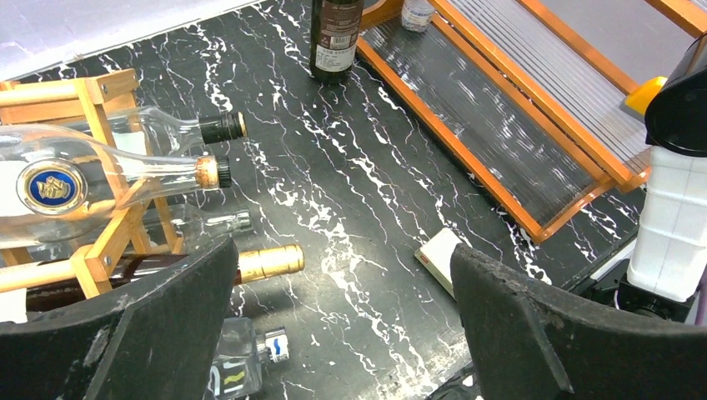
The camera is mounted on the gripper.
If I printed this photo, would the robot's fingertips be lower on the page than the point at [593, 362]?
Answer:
no
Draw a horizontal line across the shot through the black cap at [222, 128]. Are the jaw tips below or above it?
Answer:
below
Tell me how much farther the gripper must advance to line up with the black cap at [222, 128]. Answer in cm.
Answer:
22.3
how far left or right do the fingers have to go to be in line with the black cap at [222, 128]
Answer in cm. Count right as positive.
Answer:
-13.0
